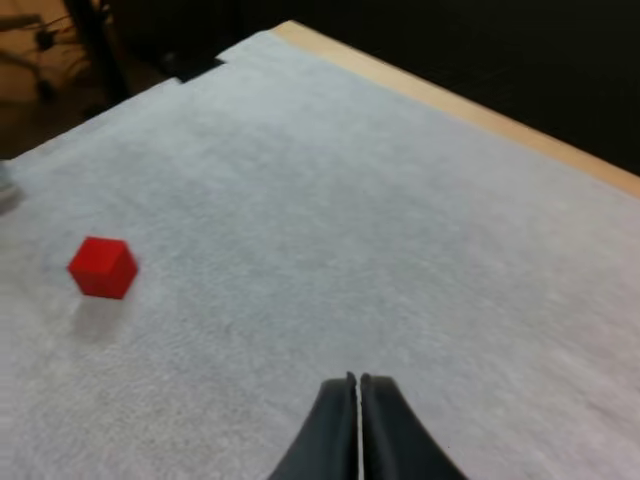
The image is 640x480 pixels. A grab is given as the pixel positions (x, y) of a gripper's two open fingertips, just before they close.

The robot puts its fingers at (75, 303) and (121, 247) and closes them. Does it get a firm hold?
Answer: Yes

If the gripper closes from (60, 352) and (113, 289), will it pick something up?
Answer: No

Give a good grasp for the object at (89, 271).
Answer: [[88, 310], [130, 244]]

